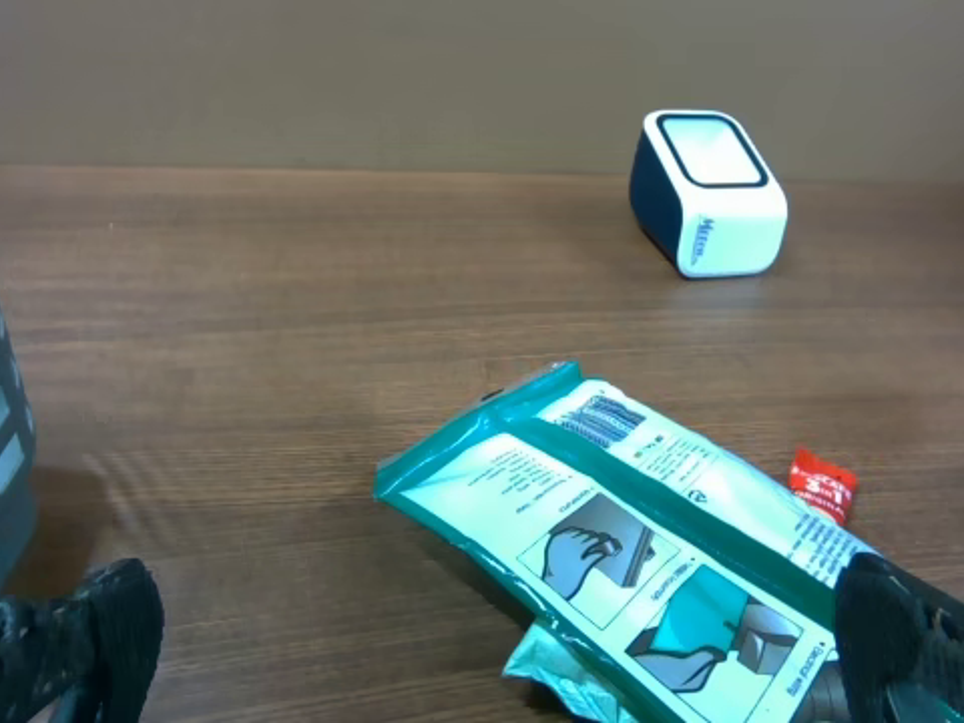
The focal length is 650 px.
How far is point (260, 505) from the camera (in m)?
0.295
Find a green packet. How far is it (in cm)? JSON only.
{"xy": [559, 478], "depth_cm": 27.2}
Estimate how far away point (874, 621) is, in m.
0.082
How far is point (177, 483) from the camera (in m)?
0.302
